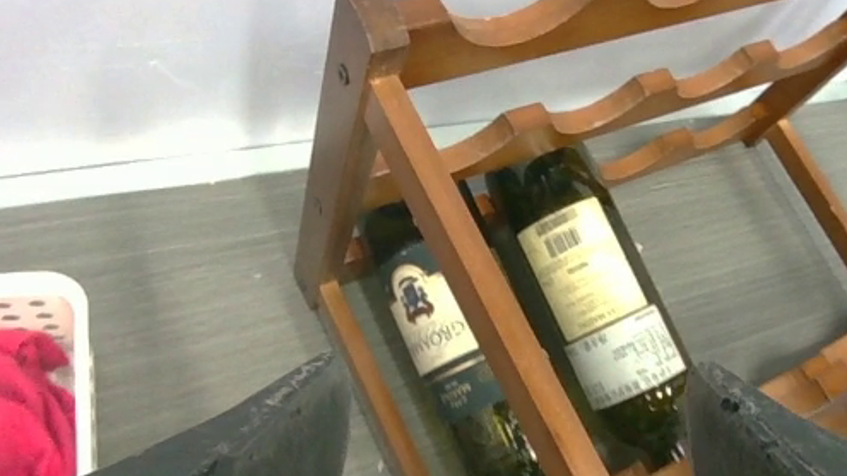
What direction should the gripper shift laterally to get closer to the scalloped rail at pixel <604, 5>? -> right
To place the wine bottle at pixel <469, 399> at the scalloped rail at pixel <604, 5>, which direction across the image would it travel, left or right? -> right
is the wine bottle at pixel <469, 399> down or up from the scalloped rail at pixel <604, 5> in the frame -> down
